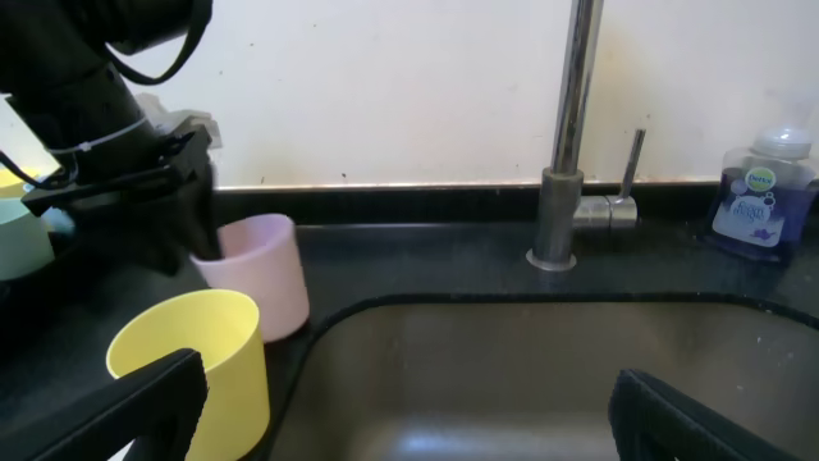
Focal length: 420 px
Taken left-right from the claw, the faucet at pixel (571, 128) is located 5.2 inches to the right.
Taken left-right from the claw, the blue soap bottle at pixel (764, 192) is located 12.7 inches to the right.
The blue soap bottle at pixel (764, 192) has a depth from the camera of 15.0 inches.
